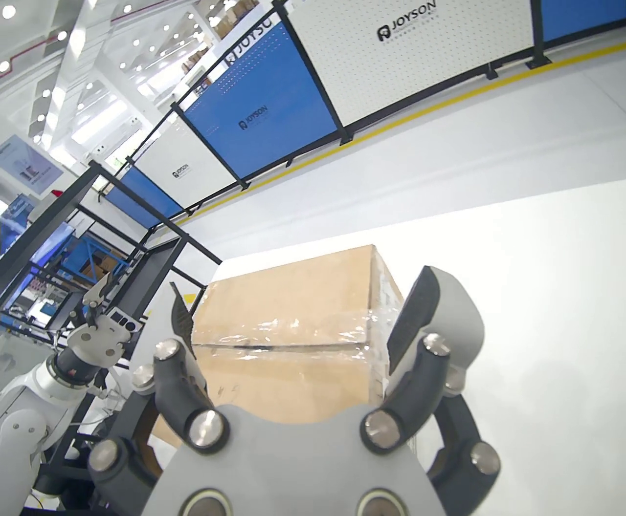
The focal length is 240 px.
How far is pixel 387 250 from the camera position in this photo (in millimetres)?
454

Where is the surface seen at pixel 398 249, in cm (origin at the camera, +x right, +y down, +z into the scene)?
(16.7, -0.6, 44.2)

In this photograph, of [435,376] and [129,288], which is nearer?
[435,376]

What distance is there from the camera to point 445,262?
1.240ft

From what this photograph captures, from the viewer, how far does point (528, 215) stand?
1.119 ft

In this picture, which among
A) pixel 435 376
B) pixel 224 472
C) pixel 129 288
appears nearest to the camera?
pixel 224 472

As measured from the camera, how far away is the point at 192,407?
2.42 inches

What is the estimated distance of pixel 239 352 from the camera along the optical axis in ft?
0.929

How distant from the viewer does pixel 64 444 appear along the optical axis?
0.516 metres

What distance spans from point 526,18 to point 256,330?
2.402 m

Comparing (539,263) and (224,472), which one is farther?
(539,263)

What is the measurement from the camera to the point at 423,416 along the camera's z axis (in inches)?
2.48

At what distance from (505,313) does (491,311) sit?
0.050 ft

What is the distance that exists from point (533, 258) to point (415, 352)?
360 millimetres

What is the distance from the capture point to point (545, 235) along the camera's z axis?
0.313m

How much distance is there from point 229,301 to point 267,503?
33.5 cm

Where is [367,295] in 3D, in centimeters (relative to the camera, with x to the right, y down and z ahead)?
(5.7, 4.2, 23.4)

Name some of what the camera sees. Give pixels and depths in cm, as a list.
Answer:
- box [288,371]: 23.3 cm
